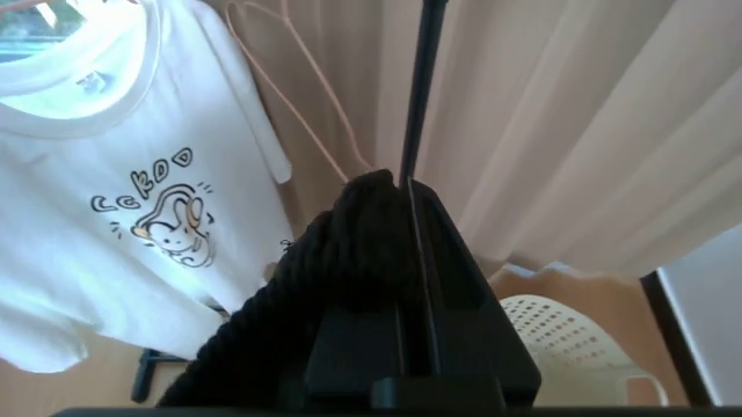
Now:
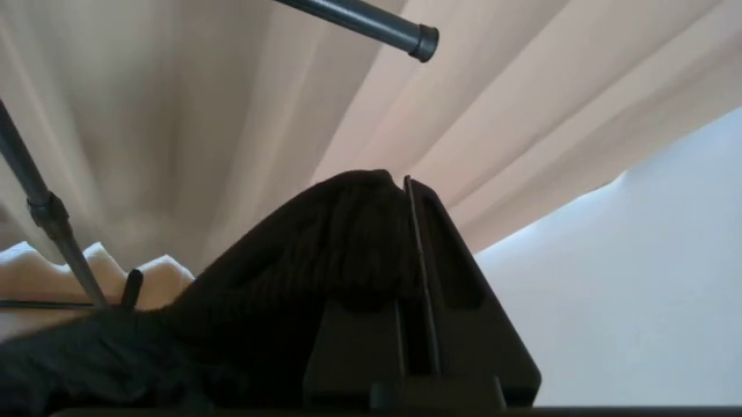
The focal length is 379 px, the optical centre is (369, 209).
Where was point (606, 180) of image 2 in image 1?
out of view
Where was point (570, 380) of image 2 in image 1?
out of view
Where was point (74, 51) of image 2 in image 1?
[382, 87]
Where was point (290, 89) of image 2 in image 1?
[556, 72]
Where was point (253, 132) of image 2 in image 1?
[511, 124]
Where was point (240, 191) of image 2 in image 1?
[485, 187]
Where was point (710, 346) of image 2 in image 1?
out of view
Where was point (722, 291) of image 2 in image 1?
out of view
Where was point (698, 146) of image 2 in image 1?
out of view
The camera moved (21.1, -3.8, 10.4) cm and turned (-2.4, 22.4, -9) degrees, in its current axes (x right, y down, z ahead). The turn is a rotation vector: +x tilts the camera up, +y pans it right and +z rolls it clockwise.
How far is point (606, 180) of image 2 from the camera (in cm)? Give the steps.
Match in image 1: out of view, so can't triangulate
Depth by eye ≈ 83.9 cm
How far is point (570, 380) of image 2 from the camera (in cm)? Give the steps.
Match in image 1: out of view, so can't triangulate
Depth by eye ≈ 81.9 cm
